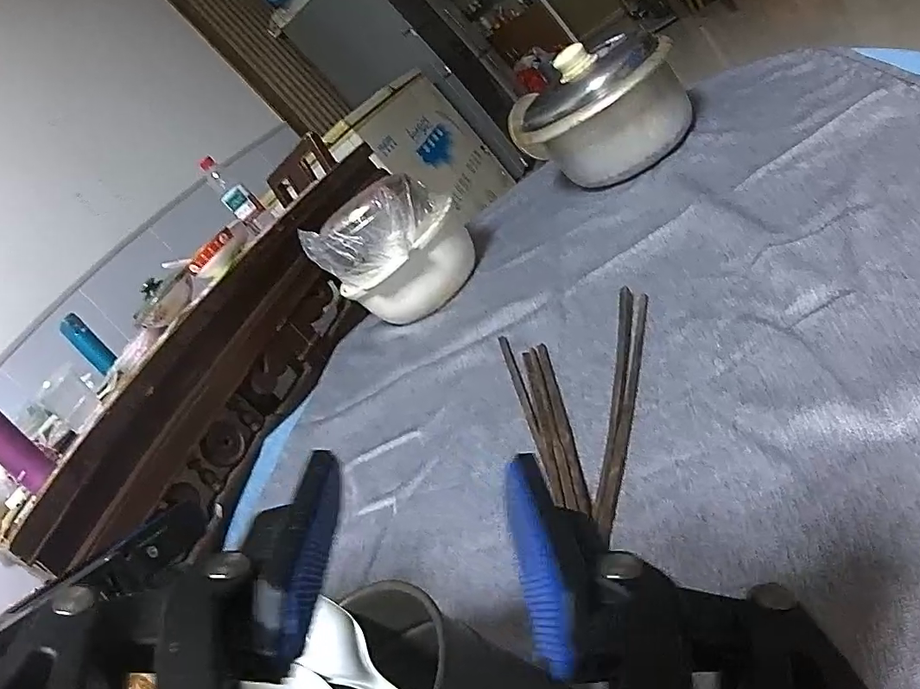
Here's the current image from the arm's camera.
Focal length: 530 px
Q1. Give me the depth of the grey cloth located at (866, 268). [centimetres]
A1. Roughly 21.7 centimetres

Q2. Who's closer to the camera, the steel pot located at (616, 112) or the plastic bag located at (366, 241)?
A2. The steel pot

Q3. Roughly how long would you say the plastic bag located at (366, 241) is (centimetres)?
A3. Roughly 16.7 centimetres

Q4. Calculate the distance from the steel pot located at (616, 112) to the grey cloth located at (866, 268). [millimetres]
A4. Roughly 314 millimetres

